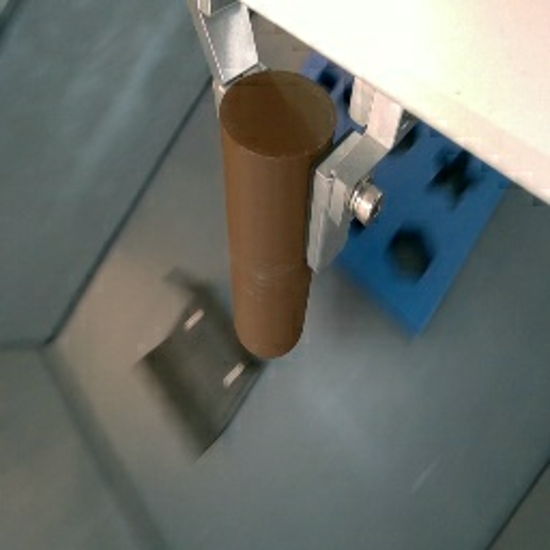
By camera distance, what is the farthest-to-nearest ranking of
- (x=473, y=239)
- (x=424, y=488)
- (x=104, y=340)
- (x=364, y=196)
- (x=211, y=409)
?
(x=104, y=340), (x=211, y=409), (x=424, y=488), (x=473, y=239), (x=364, y=196)

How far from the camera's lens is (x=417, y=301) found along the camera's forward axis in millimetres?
318

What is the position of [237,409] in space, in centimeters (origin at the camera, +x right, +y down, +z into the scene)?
(-3.8, 12.3, 40.8)

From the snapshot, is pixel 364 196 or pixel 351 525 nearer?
pixel 364 196

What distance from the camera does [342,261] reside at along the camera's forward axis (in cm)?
34.6

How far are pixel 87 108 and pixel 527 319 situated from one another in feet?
1.809

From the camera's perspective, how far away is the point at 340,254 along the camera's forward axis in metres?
0.346

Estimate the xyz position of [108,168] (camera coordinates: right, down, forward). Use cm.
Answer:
(-22.6, -11.2, 46.9)

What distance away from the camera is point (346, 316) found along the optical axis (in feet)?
1.263

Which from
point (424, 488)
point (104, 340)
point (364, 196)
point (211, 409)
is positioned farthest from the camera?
point (104, 340)

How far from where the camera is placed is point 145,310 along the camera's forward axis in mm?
467

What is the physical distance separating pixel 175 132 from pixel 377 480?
0.426 meters

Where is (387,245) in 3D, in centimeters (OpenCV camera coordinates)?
(11.8, -2.2, 33.3)

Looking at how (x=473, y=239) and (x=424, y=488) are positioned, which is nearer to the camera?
(x=473, y=239)

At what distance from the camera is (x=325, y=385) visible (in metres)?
0.383

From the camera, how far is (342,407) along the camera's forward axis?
14.74 inches

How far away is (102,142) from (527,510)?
575 mm

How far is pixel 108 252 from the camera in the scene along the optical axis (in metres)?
0.498

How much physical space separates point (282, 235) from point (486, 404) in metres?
0.313

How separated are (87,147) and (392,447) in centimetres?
47.6

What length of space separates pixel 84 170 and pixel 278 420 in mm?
362

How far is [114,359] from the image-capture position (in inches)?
18.61

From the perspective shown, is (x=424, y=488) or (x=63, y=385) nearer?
(x=424, y=488)
